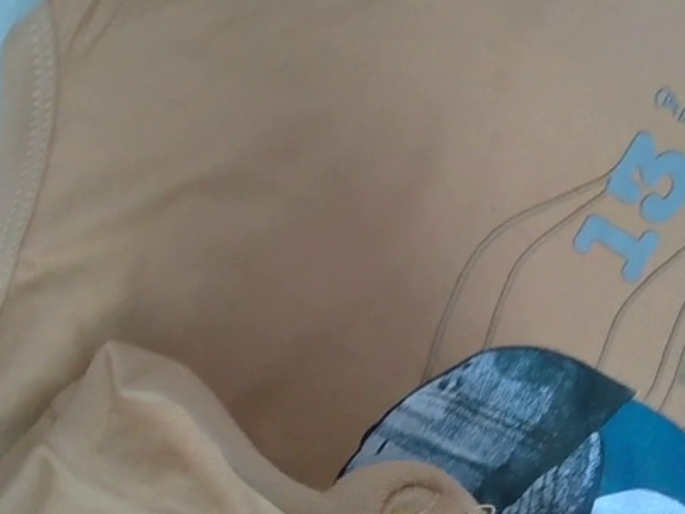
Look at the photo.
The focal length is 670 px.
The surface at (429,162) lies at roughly 20.9 cm from the camera.
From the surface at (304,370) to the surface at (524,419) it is 7.9 cm.
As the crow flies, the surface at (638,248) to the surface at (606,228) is 1.4 cm.
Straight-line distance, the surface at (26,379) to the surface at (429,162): 13.9 cm.
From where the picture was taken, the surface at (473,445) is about 22.3 cm away.
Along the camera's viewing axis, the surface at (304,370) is 21.2 cm out.
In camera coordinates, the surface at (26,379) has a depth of 20.1 cm.
